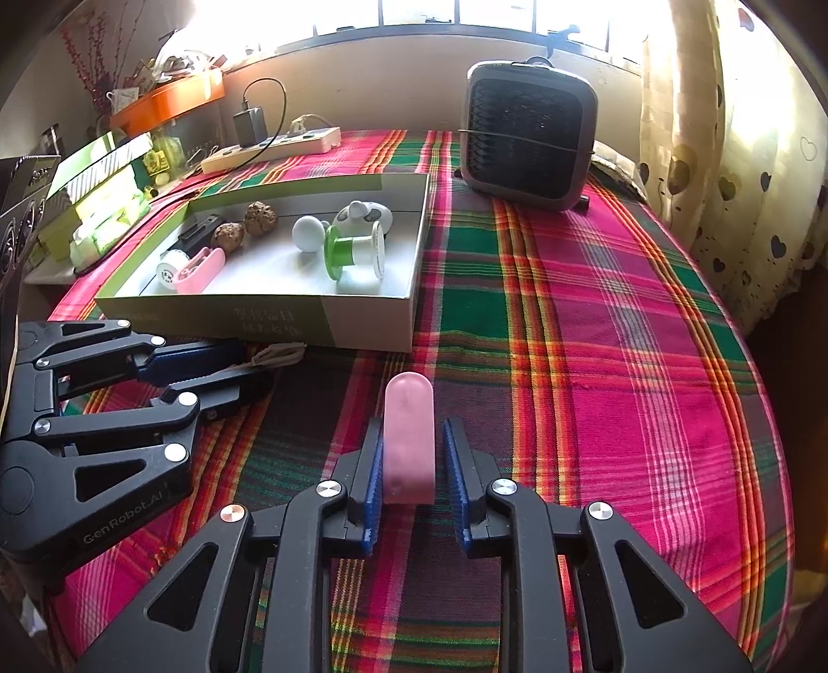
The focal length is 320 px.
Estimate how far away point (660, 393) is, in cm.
13.3
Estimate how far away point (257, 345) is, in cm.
16.0
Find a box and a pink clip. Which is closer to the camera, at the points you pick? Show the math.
Box: at (297, 300), depth: about 13.1 cm
Pink clip: at (409, 468), depth: about 9.9 cm
Comparison: 9.9 < 13.1
Closer to the camera: pink clip
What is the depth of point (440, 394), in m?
0.14
